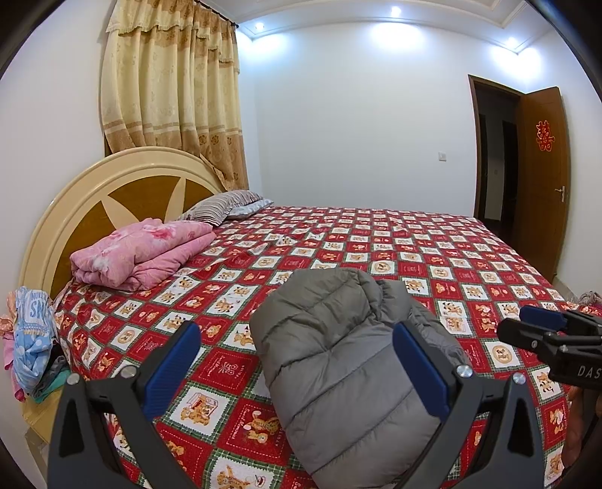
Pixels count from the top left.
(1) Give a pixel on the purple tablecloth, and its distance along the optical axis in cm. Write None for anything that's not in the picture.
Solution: None
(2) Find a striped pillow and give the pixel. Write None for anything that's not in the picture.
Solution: 222,207
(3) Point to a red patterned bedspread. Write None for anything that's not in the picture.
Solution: 432,263
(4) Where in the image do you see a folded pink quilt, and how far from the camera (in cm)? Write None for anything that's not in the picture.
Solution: 139,252, 61.5 cm
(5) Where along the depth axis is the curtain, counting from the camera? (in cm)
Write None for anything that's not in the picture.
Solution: 107.6 cm
